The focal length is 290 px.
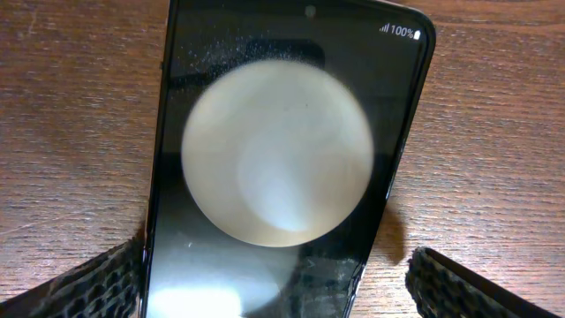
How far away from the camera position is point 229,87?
0.272 feet

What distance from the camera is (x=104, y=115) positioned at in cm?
8.7

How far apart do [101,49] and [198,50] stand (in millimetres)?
29

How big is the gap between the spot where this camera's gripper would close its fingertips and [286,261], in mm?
4

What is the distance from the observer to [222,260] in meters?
0.096

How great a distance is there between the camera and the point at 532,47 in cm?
8.9

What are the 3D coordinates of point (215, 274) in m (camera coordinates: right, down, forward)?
(-0.023, 0.039, 0.097)

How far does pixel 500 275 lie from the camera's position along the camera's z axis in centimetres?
10.7

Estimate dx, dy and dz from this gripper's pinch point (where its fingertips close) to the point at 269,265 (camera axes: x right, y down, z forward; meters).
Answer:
(-0.004, 0.002, 0.003)

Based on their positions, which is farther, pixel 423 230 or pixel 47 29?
pixel 423 230

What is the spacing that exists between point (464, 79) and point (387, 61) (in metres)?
0.027

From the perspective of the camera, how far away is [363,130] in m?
0.089

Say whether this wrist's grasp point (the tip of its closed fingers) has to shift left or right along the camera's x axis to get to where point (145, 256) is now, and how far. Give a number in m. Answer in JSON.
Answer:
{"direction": "left", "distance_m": 0.046}

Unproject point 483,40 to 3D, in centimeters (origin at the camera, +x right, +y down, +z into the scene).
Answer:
(6.2, -3.7, 8.7)

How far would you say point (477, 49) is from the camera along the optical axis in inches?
3.46

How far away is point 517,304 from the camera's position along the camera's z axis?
0.061 metres

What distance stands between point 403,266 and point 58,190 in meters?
0.121

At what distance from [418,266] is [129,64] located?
112mm

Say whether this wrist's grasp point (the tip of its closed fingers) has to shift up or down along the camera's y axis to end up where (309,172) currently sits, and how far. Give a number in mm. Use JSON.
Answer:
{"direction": "up", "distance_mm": 30}

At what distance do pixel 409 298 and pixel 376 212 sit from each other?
4.0cm

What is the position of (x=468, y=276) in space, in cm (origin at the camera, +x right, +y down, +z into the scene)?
(4.8, 3.0, 7.4)

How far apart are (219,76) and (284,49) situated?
0.066ft

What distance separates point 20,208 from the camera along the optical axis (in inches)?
3.63
